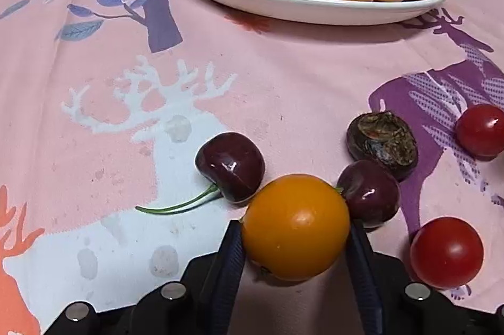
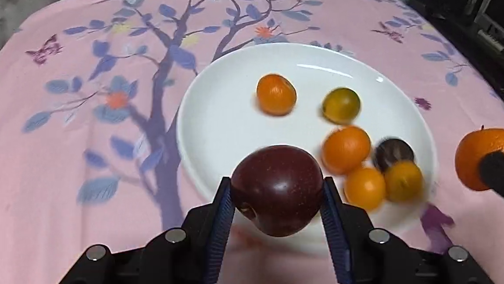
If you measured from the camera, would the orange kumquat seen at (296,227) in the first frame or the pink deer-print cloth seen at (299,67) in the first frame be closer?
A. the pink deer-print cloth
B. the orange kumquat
B. the orange kumquat
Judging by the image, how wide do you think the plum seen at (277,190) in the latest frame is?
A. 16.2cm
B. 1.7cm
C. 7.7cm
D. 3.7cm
D. 3.7cm
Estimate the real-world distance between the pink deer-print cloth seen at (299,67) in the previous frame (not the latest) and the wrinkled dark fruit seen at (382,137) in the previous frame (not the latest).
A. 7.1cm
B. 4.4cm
A. 7.1cm
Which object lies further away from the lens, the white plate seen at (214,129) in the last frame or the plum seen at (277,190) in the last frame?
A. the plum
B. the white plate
B. the white plate
